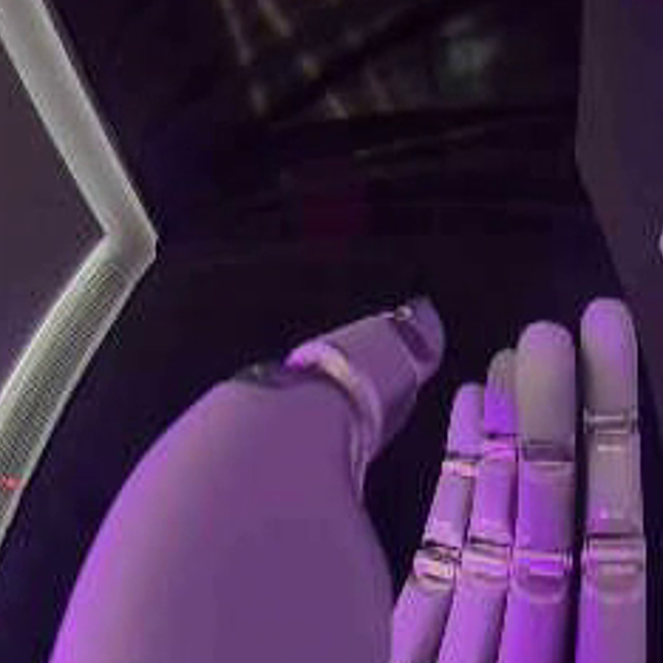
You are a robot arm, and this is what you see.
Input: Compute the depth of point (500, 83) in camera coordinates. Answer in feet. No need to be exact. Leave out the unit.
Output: 3
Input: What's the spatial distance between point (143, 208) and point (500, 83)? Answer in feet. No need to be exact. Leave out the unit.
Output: 4
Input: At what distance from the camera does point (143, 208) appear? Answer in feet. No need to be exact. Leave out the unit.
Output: 5
